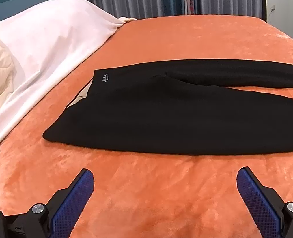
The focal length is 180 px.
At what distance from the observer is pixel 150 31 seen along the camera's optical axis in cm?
105.6

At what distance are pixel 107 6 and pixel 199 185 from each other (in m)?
2.333

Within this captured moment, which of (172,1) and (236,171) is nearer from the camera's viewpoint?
(236,171)

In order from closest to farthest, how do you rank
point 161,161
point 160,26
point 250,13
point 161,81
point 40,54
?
point 161,161, point 161,81, point 40,54, point 160,26, point 250,13

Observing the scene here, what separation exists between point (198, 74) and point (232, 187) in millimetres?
308

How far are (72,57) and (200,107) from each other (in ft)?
2.229

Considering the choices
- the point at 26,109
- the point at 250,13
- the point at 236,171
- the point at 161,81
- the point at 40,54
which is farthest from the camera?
the point at 250,13

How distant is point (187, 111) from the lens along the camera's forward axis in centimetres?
37.5

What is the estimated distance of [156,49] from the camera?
2.411 ft

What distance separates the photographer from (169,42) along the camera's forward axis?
0.799m

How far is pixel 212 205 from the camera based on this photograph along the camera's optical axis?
222 millimetres

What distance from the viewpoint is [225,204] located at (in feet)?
0.711

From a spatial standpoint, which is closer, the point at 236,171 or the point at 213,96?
the point at 236,171

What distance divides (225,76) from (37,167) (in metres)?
0.513

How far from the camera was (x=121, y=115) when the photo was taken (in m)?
0.401

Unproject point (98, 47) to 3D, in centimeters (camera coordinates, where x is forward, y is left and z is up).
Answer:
(92.4, 27.7, 40.0)

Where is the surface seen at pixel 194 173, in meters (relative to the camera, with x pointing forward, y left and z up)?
(0.270, -0.075, -0.087)

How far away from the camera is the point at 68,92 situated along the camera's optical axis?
579 mm

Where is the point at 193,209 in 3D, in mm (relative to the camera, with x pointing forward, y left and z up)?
(224, -63, -128)

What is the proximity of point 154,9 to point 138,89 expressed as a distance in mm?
1859

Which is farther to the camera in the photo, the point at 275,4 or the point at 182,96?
the point at 275,4

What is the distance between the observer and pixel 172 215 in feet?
0.734

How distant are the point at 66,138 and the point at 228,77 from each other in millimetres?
431
